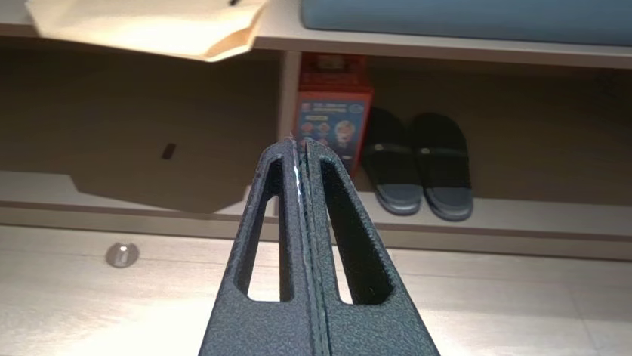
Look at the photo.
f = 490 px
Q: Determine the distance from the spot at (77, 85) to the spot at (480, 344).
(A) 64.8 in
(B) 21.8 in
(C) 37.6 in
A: (C)
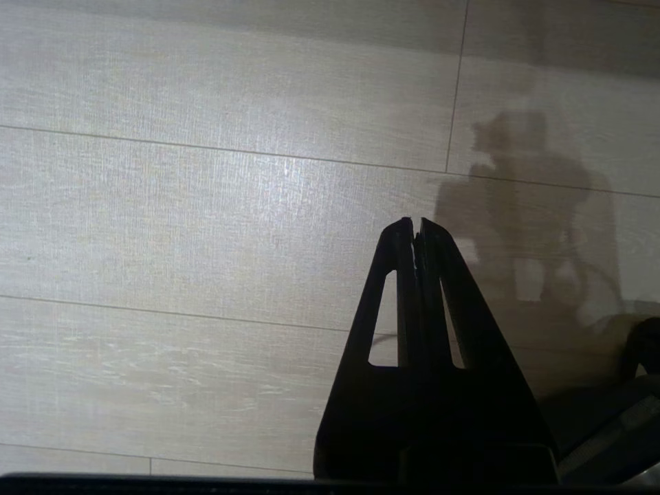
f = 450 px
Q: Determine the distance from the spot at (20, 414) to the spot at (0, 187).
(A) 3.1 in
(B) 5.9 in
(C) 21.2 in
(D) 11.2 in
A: (D)
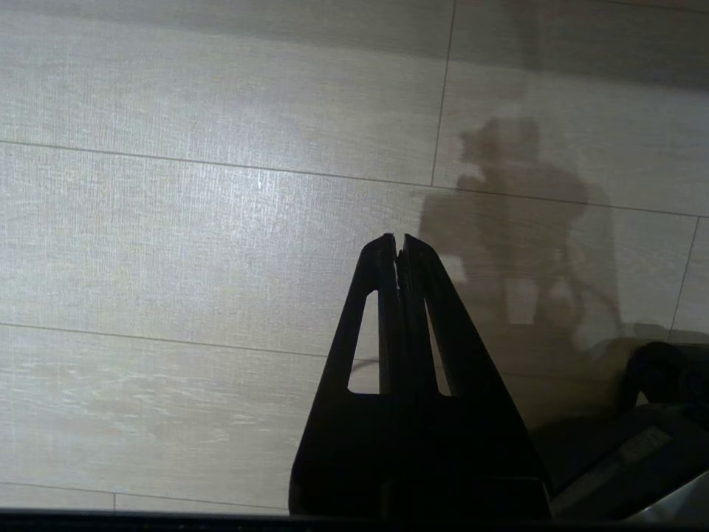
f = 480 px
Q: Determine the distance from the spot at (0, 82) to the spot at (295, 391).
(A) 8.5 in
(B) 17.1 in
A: (B)
